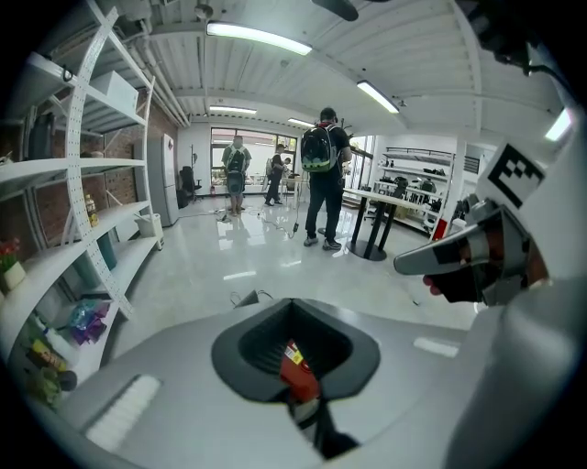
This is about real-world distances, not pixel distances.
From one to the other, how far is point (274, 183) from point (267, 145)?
2.519 meters

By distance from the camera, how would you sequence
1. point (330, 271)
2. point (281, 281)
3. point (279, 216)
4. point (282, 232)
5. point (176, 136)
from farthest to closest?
point (176, 136) → point (279, 216) → point (282, 232) → point (330, 271) → point (281, 281)

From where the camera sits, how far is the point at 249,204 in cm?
364.6

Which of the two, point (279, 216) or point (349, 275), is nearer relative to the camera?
point (349, 275)

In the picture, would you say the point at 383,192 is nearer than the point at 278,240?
No

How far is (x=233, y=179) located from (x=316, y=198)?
1.775 meters

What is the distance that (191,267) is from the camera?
1149 millimetres

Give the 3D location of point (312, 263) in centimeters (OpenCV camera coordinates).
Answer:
(20.6, 29.6, 140.2)

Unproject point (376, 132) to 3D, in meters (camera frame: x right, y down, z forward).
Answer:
(2.774, -3.379, 3.558)

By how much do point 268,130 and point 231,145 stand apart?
3259 millimetres

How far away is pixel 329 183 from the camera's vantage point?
1.360 meters

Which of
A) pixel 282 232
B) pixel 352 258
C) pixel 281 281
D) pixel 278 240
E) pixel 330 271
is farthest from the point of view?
pixel 282 232

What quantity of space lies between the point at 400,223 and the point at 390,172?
1.629m

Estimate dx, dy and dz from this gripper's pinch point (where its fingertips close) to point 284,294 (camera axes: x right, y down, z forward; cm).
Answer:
(-6.3, 39.7, 88.4)

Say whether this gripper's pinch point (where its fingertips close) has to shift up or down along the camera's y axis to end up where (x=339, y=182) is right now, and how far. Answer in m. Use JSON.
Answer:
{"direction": "up", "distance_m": 0.592}

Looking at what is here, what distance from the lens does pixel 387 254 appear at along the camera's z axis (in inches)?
66.51

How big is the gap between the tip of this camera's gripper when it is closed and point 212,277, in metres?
1.224

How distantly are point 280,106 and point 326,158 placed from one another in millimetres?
3234

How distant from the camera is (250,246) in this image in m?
1.606

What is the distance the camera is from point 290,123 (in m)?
4.328

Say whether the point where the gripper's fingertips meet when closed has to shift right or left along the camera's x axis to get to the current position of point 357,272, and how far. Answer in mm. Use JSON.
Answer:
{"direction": "right", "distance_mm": 642}

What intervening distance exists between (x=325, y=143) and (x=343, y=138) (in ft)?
0.698

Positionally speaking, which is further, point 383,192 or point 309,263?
point 383,192

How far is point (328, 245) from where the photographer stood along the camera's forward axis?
164.4cm

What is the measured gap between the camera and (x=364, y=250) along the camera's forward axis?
67.29 inches

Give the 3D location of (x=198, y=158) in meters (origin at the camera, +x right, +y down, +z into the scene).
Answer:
(-3.215, -2.613, 3.913)

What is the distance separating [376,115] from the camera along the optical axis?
107.38 inches
